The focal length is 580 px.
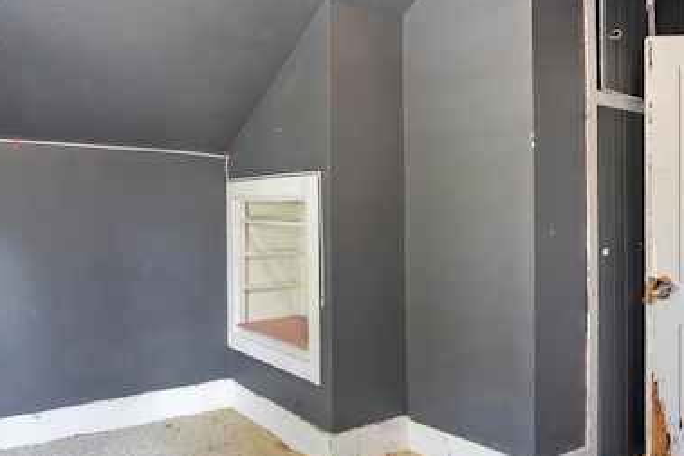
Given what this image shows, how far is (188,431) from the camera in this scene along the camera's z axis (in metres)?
2.98

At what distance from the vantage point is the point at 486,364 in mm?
2547

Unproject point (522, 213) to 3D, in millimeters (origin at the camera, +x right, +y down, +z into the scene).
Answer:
(705, -62, 2403)

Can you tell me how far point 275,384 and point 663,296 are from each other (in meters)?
1.83

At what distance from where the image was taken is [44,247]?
2.75 meters

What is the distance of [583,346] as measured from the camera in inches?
103

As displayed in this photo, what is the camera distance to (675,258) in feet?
8.97

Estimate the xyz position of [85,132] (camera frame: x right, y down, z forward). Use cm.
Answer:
(-130, -48, 280)

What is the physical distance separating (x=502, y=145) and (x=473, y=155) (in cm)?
14

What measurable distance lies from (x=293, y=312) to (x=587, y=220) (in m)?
1.83

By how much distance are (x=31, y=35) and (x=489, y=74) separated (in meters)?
1.89

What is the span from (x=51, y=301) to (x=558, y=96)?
2.51 metres

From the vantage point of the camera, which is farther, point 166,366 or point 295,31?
point 166,366

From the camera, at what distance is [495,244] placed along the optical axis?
2500mm

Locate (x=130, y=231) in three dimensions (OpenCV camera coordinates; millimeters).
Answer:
(-1136, 18, 3020)

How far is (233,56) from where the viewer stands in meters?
2.68

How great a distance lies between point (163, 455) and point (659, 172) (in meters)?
2.58

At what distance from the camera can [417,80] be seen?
9.07 ft

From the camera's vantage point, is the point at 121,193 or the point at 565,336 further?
the point at 121,193

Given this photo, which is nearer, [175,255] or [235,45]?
[235,45]

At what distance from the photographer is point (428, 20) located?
8.92 feet
